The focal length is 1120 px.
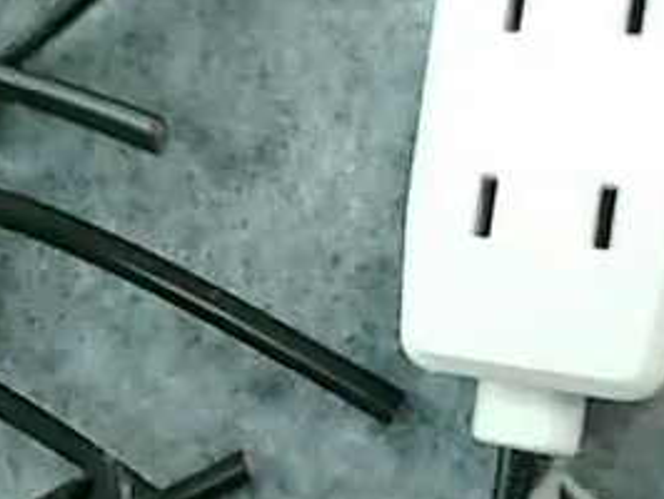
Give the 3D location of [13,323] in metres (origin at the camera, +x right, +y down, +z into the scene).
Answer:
(-0.048, 0.011, 0.166)

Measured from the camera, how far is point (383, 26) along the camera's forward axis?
0.496ft

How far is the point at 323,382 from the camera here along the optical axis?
5.62 inches

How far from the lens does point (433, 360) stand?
0.127 meters

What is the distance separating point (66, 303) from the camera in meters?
0.163

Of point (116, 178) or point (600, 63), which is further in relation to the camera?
point (116, 178)

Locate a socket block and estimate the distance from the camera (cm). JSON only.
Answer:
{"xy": [572, 155], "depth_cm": 12.3}

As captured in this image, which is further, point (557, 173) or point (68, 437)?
point (68, 437)

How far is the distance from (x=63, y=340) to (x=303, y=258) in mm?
39

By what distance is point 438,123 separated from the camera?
0.419 feet

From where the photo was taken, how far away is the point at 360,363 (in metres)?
0.147

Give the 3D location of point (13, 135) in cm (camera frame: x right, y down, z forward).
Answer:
(-4.8, -1.8, 16.9)

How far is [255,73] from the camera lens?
0.157 meters

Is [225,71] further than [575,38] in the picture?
Yes

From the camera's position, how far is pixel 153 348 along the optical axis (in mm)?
157

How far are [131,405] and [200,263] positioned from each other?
23 mm

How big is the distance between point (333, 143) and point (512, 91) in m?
0.033
